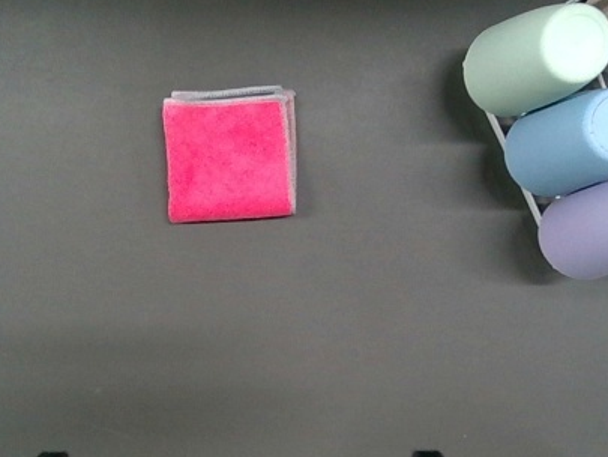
Estimate how far from the lens the surface at x=467, y=372 is. I need it in cm. Tell me briefly. 59.3cm or so.
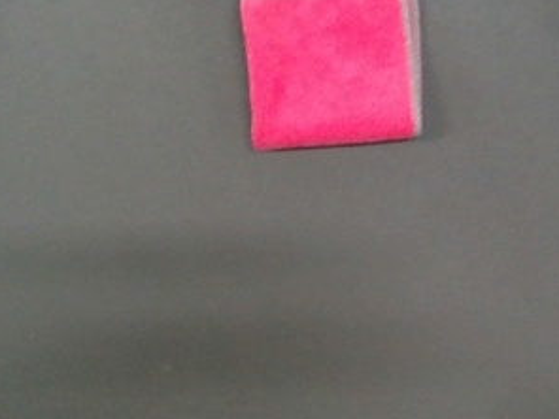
Estimate how far from the lens the surface at x=220, y=180 is. I need it in cm. Tell me briefly. 56.2cm or so.
